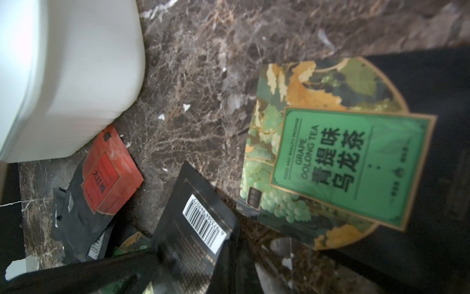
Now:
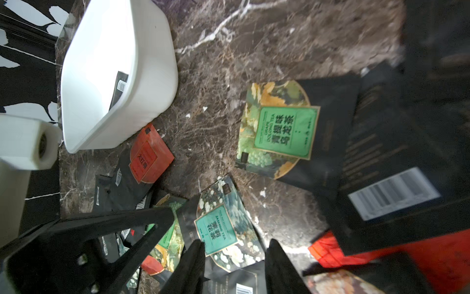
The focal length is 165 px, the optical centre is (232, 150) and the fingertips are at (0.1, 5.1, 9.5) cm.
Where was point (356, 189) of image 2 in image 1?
out of view
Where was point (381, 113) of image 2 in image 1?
out of view
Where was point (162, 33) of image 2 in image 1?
out of view
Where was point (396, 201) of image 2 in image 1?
out of view
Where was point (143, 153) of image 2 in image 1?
[99, 169]
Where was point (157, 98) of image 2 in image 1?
[110, 90]
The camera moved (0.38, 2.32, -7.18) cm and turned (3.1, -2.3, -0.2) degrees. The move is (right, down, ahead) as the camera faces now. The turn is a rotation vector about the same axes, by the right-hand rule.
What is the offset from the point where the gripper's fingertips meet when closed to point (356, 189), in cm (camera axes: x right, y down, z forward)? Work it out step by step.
Match in image 1: out of view, so can't triangulate
Estimated depth ≈ 10.9 cm
Right of the camera ≈ 8.2 cm
Down from the camera ≈ 2.4 cm
Offset = (right, down, depth) - fingertips = (8.2, 2.4, 10.9) - (0.1, 5.1, 9.5) = (8.1, -2.7, 1.4) cm
Between the fingers? no
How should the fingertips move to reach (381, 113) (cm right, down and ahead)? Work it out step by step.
Match in image 1: out of view, so can't triangulate
Estimated depth ≈ 10.5 cm
Right of the camera ≈ 9.5 cm
Down from the camera ≈ -2.2 cm
Offset = (right, down, depth) - fingertips = (9.5, -2.2, 10.5) - (0.1, 5.1, 9.5) = (9.4, -7.3, 1.0) cm
Between the fingers? no
